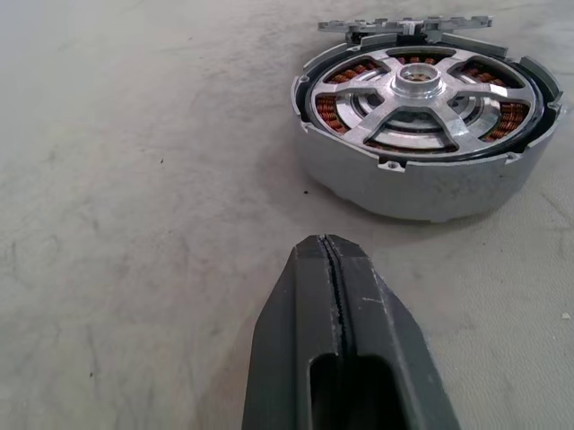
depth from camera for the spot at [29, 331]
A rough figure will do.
9 cm
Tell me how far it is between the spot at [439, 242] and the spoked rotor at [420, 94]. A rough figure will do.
5 cm
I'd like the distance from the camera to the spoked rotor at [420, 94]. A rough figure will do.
12 cm
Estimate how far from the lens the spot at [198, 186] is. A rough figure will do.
13 cm
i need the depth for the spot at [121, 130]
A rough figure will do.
16 cm
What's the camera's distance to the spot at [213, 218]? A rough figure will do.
12 cm
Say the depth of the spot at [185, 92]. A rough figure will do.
17 cm
